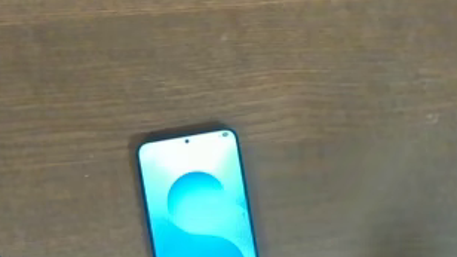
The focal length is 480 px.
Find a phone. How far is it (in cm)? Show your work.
Position in the image: (192, 162)
Edges: (153, 250), (253, 233)
Size in the image = √((253 − 153)² + (250 − 233)²) = 101 px
Actual size ≈ 7.3 cm
Depth = focal length × actual size / size in the image = 480 × 7.3 / 101 = 34.7 cm
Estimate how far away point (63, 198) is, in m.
0.347
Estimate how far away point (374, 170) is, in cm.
38.6
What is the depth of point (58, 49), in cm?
35.3
